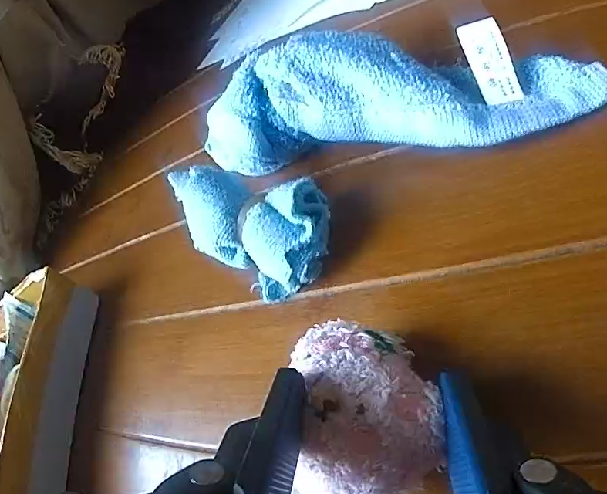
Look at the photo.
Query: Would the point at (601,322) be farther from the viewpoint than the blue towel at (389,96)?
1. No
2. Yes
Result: 1. No
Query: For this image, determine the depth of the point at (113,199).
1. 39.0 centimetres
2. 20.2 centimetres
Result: 1. 39.0 centimetres
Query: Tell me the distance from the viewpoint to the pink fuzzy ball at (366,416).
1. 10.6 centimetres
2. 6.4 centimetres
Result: 1. 10.6 centimetres
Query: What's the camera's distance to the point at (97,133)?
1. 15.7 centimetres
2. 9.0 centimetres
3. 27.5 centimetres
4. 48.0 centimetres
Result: 4. 48.0 centimetres
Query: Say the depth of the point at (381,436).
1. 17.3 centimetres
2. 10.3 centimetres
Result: 2. 10.3 centimetres
